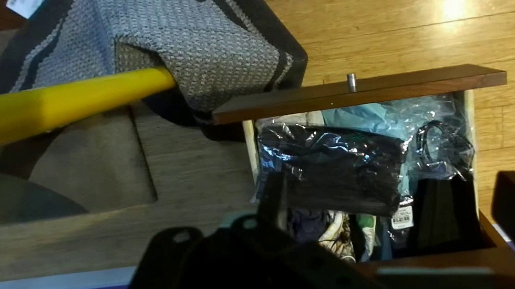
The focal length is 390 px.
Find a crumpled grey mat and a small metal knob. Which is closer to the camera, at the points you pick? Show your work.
Crumpled grey mat: at (188, 50), depth ≈ 99.7 cm
Small metal knob: at (351, 83), depth ≈ 49.6 cm
Comparison: 49.6 < 99.7
Closer to the camera: small metal knob
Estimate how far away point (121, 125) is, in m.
1.275
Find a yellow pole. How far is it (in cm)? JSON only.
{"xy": [84, 99], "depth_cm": 68.3}
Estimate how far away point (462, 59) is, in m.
1.139
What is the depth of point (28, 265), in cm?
138.9
